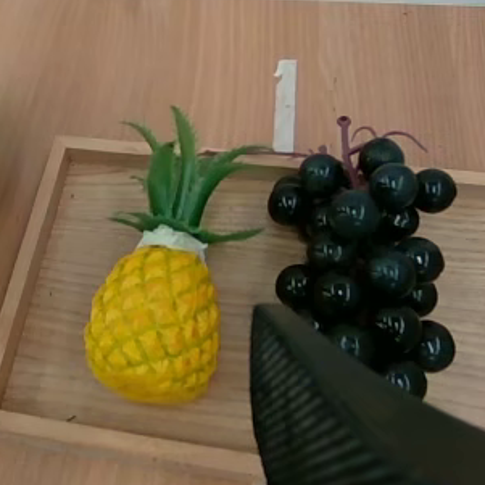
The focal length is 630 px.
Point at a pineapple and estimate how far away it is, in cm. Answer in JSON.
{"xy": [152, 331], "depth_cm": 24.7}
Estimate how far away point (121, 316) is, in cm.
25.4
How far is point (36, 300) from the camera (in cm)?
32.0
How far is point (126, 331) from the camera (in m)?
0.25
